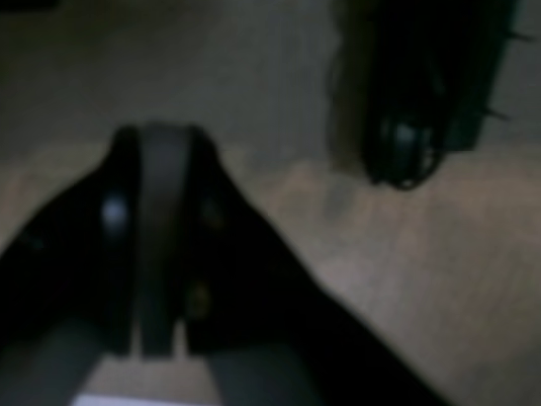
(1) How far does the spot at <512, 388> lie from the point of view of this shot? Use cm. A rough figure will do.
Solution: Somewhere near 99 cm.
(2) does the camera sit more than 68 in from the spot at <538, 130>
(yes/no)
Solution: No
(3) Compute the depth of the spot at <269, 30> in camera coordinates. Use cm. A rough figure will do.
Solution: Approximately 64 cm.
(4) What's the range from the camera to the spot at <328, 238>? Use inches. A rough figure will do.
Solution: Depth: 32 in.
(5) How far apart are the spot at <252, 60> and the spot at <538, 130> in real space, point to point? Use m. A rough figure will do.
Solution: Just about 0.34 m.
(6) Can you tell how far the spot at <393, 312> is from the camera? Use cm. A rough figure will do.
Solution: The depth is 89 cm.
